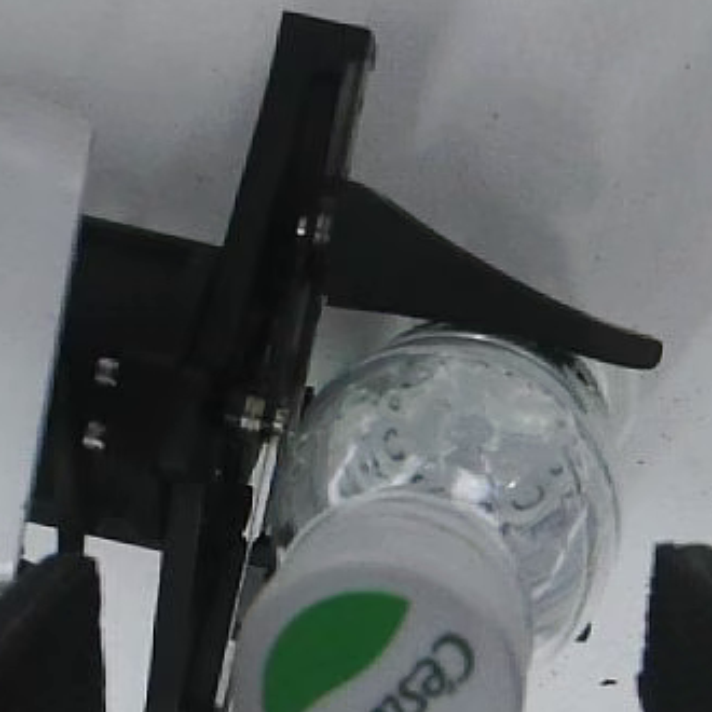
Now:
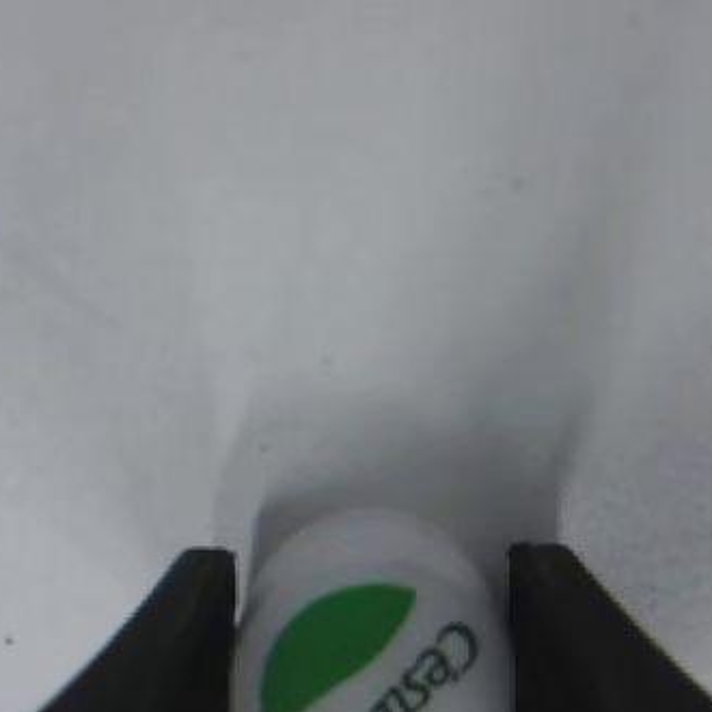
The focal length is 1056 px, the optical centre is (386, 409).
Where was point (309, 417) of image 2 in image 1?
out of view
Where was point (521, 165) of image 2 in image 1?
out of view
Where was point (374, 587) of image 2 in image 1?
moved
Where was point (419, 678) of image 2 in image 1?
moved
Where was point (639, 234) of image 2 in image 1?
out of view
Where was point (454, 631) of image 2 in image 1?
moved
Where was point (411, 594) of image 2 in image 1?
moved
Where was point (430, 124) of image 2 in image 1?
out of view
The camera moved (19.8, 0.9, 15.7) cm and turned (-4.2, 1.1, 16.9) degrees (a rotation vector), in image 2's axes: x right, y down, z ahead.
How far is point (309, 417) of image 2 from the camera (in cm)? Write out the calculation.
Match in image 1: out of view, so can't triangulate
Estimated depth ≈ 11.3 cm
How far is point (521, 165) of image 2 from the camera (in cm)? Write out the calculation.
Match in image 1: out of view, so can't triangulate
Estimated depth ≈ 10.2 cm
